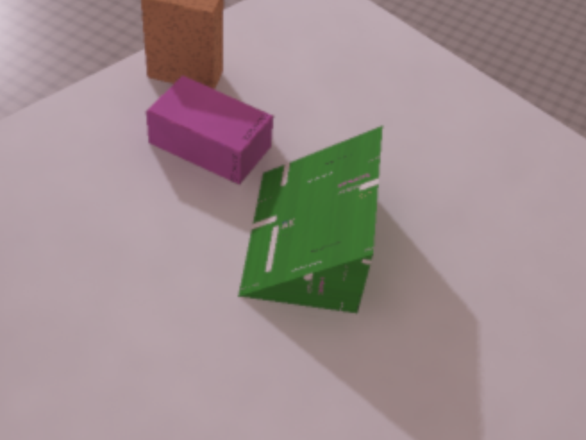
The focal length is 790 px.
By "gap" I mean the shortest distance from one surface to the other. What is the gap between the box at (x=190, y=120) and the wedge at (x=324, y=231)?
0.6cm.

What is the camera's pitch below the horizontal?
49 degrees.

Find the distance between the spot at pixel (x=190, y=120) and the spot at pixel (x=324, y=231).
10.2cm.

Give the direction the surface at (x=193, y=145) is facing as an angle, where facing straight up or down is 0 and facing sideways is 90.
90 degrees.

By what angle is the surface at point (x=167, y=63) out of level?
90 degrees.

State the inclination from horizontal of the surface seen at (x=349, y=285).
90 degrees.

